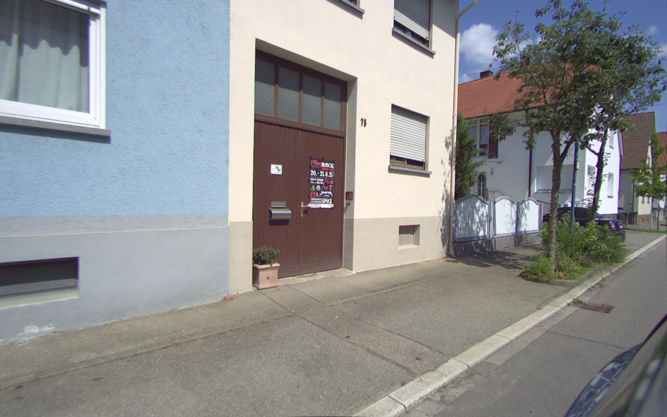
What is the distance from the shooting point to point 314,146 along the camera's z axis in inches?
239

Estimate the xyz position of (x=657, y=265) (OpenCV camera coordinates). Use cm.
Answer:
(842, 150, 883)

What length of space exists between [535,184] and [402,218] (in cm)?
1397

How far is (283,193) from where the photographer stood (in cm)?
567

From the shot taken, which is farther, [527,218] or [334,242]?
[527,218]

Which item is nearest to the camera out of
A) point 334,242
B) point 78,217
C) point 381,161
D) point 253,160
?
point 78,217

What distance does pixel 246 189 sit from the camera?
4.91m

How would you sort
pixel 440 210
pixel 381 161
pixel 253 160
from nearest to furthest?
pixel 253 160 < pixel 381 161 < pixel 440 210

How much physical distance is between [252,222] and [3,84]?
9.89 ft

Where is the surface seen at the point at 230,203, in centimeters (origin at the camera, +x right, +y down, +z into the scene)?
(-135, -1, 475)

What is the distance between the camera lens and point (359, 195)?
21.4 ft

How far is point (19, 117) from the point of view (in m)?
3.19

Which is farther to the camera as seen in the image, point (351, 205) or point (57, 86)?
point (351, 205)

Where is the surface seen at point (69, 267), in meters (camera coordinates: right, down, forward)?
(-2.69, 0.63, 3.58)

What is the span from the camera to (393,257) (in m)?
7.28

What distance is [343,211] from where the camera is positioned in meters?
6.58

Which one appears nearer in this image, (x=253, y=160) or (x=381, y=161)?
(x=253, y=160)

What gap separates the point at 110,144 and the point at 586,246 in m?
10.6

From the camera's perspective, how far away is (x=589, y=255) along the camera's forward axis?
803cm

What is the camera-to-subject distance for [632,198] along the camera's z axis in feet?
94.8

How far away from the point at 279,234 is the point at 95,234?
260 cm

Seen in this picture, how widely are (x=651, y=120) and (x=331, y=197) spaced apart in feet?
125

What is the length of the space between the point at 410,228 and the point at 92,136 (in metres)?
6.18
